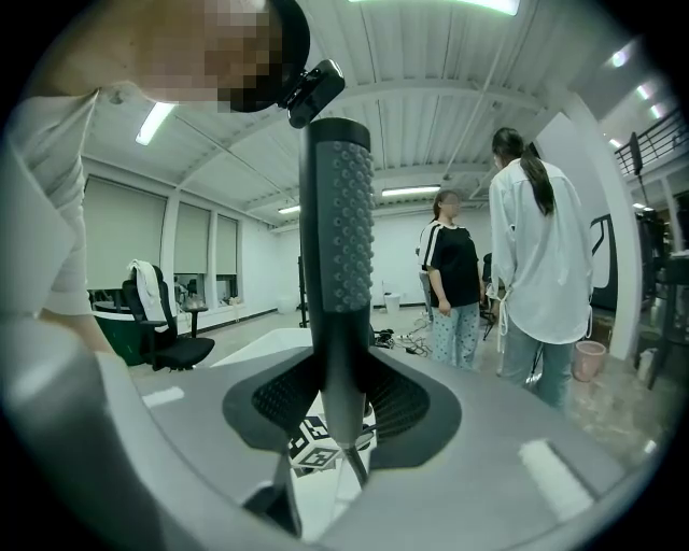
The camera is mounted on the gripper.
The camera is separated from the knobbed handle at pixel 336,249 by 0.07 meters.
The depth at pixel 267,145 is 1.89 meters.
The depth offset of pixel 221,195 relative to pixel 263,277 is -1.48 meters.
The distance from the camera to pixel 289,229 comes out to 4.56 meters.
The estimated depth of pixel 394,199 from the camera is 3.92 meters.
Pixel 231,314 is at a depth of 3.28 meters.
